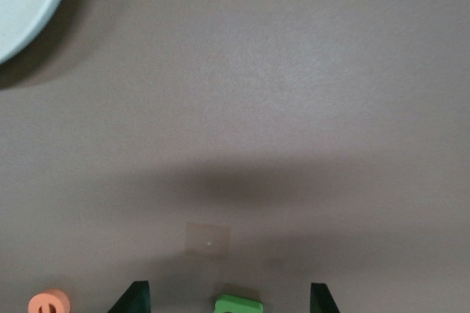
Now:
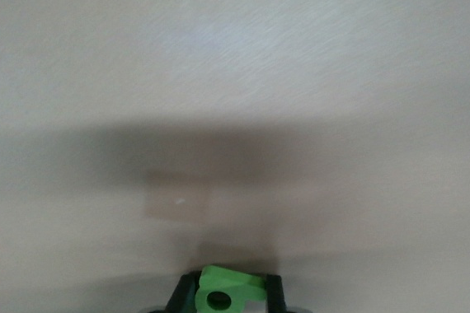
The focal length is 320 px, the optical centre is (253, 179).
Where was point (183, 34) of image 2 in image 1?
[209, 133]
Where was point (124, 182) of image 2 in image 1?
[172, 230]
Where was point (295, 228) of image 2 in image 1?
[291, 260]
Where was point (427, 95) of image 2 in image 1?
[379, 163]
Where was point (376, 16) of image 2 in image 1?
[336, 114]
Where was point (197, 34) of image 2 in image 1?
[218, 132]
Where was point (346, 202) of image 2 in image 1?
[327, 240]
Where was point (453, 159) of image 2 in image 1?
[404, 207]
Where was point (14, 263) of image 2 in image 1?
[97, 288]
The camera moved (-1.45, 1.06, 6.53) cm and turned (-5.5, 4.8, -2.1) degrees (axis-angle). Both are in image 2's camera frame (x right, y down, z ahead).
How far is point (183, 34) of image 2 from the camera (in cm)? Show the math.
Match in image 1: (209, 133)
Lens distortion: small
Without the rotation = (209, 133) rotated by (5.5, -4.8, 2.1) degrees = (183, 98)
Disparity in y = 98 - 34 = 64 px
Pixels from centre = 98 - 179 = -81 px
Depth = (focal length · move down - pixels from centre · move ahead) / disparity = (320 · 1.06 - (-81) · 6.53) / 64 = (339.2 - (-528.93)) / 64 = 868.13 / 64 = 13.6 cm
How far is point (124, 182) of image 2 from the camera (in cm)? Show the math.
Match in image 1: (172, 230)
Lens distortion: small
Without the rotation = (172, 230) rotated by (5.5, -4.8, 2.1) degrees = (142, 196)
Disparity in x = 142 - 124 = 18 px
Pixels from centre = 142 - 253 = -111 px
Depth = (focal length · move right - pixels from centre · move ahead) / disparity = (320 · (-1.45) - (-111) · 6.53) / 18 = (-464 - (-724.83)) / 18 = 260.83 / 18 = 14.5 cm
